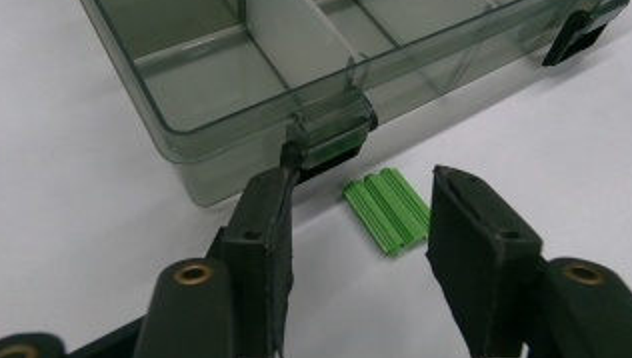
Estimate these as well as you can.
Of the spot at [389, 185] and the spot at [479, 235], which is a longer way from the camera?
spot at [389, 185]
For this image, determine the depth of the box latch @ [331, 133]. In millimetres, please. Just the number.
110
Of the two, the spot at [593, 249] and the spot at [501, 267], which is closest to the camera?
spot at [501, 267]
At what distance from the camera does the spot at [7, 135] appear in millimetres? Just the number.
132
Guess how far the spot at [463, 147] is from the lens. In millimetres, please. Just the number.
150
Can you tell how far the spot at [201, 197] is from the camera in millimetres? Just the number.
119
